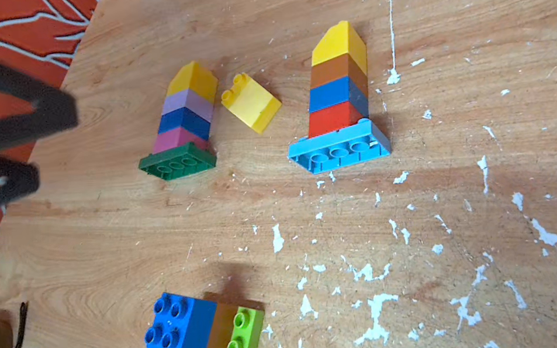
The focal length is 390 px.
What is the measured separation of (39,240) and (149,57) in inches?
9.50

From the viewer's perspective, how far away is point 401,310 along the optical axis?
8.73 inches

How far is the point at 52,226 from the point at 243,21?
31.7 centimetres

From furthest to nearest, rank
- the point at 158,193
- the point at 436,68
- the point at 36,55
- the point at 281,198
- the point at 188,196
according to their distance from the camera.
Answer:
the point at 36,55 → the point at 158,193 → the point at 188,196 → the point at 281,198 → the point at 436,68

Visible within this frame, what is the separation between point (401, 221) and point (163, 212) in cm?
24.3

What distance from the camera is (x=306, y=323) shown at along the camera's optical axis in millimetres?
260

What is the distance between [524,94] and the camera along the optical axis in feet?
0.707

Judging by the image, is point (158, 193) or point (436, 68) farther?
point (158, 193)

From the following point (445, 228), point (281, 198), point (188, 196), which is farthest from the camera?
point (188, 196)

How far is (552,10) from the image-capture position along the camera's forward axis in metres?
0.221

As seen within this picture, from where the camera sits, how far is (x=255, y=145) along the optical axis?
0.355 metres

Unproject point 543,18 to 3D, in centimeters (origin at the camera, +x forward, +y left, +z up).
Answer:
(22.3, -17.1, 9.4)

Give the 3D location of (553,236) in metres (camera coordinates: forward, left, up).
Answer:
(0.182, -0.143, -0.031)

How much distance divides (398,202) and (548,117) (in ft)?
0.332

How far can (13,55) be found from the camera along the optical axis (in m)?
0.718

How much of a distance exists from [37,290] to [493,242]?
0.474 metres

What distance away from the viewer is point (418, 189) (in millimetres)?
241

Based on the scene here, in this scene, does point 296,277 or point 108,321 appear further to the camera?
point 108,321

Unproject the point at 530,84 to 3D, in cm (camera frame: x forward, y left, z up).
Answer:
(21.5, -15.5, 5.1)

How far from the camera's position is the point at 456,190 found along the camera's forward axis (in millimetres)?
224

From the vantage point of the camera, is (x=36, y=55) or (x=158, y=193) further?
(x=36, y=55)

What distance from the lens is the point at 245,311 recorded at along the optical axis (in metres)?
0.283

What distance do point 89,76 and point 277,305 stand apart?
497 mm
